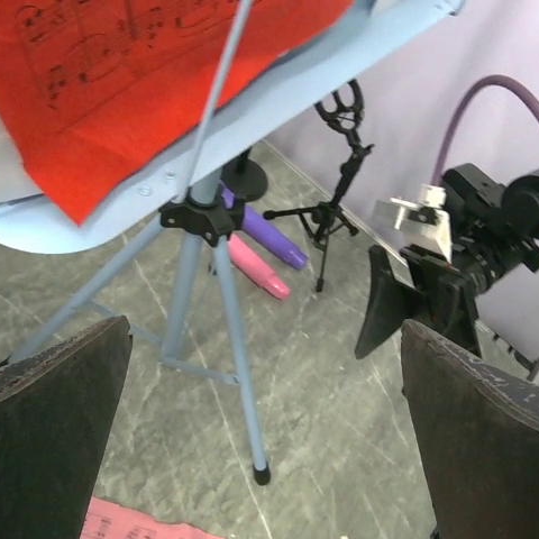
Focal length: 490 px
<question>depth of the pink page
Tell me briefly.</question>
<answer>Somewhere near 19.0 inches.</answer>
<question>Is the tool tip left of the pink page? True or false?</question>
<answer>False</answer>
